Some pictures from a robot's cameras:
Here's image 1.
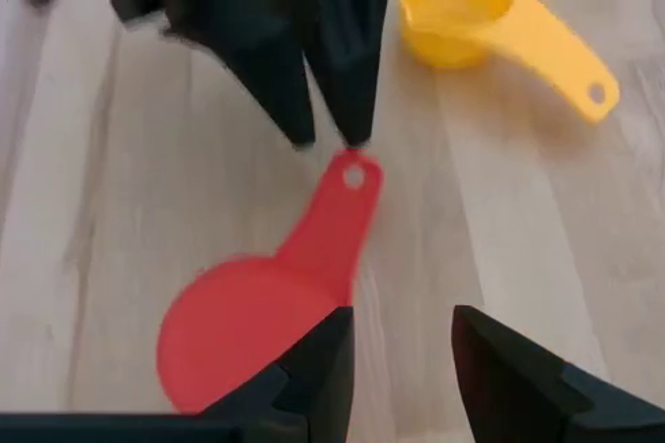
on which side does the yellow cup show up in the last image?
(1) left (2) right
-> 2
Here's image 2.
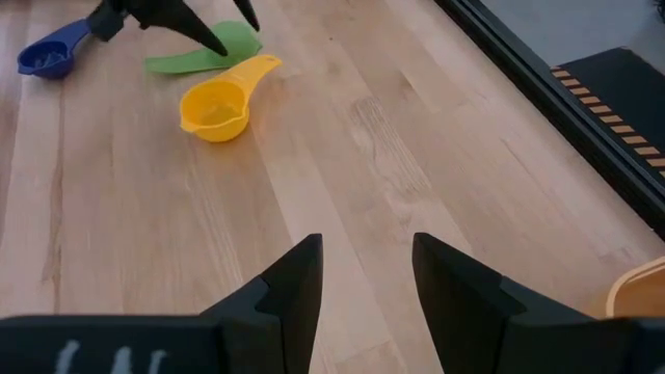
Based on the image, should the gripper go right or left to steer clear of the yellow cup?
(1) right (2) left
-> 1
